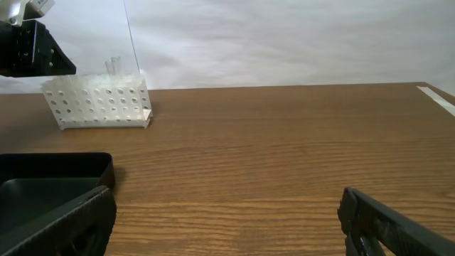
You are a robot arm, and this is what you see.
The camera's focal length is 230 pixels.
Please check if the white perforated rack's width goes beyond 23 cm.
Answer:
No
Can you tell how far the white perforated rack is from the camera? Report lengths in centimetres.
Answer:
Approximately 43.4 cm
how long the white perforated rack in real life
Report lengths in centimetres.
Answer:
Approximately 18.6 cm
